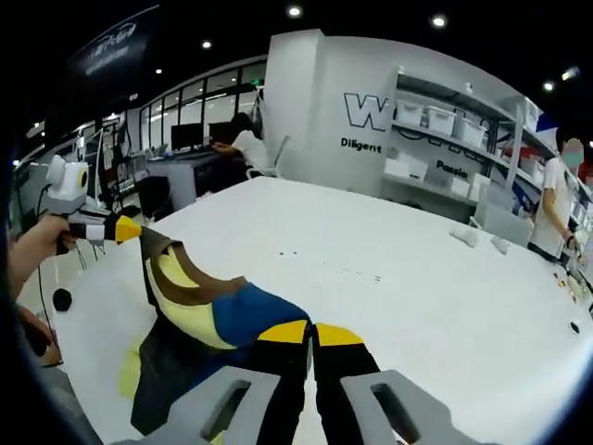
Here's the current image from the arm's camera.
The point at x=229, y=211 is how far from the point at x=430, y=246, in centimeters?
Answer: about 68.9 cm
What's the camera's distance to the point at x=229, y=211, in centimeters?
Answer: about 64.4 cm
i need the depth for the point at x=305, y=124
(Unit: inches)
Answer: about 85.0 in
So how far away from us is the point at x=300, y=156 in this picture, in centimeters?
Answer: about 237.1 cm
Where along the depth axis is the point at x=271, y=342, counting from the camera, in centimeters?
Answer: about 8.1 cm
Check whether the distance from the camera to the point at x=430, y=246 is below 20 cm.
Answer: no
